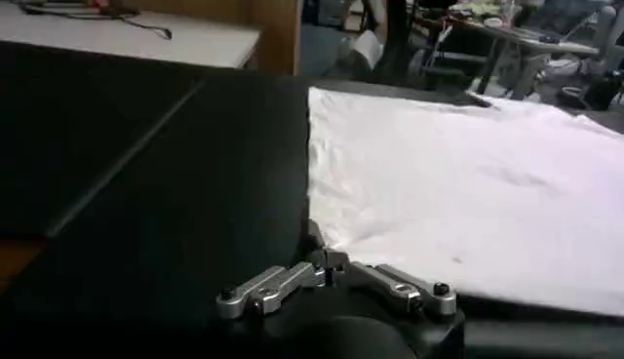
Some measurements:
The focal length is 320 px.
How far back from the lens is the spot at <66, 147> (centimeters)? The camera is 37.6 cm from the spot at <66, 147>.
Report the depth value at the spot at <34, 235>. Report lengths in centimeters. It's about 26.6 cm away.
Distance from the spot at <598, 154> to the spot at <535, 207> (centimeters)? Around 24.9 cm, point to point.
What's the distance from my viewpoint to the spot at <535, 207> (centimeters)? 36.1 cm.
